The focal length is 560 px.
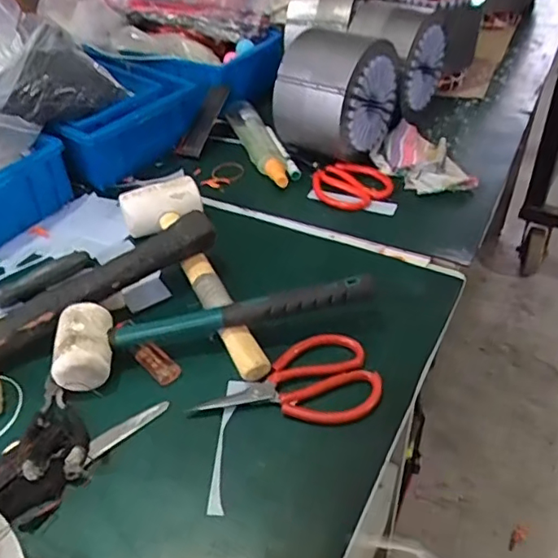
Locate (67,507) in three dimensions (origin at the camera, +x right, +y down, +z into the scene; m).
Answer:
(-0.153, 0.165, 0.405)

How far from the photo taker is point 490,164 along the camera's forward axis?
2.550ft

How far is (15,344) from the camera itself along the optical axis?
1.635ft

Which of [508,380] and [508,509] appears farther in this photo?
[508,380]

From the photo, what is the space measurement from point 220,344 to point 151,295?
10.8 centimetres

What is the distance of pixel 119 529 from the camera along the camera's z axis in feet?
1.310

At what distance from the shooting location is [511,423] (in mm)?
1303

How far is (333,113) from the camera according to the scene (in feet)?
2.189

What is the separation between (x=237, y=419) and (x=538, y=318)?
4.587ft

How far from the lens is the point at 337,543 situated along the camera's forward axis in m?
0.389

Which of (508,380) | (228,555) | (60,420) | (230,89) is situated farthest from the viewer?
(508,380)

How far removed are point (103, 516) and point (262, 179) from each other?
1.445ft

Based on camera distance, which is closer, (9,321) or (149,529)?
(149,529)

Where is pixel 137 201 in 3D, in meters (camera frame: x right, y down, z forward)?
(-0.156, -0.086, 0.618)

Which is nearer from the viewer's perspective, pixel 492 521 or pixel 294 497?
pixel 294 497

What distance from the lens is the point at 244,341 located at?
0.497m

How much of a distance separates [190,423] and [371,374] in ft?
0.515

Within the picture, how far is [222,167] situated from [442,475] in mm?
847

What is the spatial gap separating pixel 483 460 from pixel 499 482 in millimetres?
56

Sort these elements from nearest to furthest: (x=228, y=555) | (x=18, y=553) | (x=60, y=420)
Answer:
(x=18, y=553) < (x=228, y=555) < (x=60, y=420)

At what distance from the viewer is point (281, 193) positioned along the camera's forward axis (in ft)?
2.267

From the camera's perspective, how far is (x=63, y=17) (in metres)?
0.854

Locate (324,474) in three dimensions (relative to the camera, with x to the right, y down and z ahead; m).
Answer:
(0.034, 0.146, 0.418)
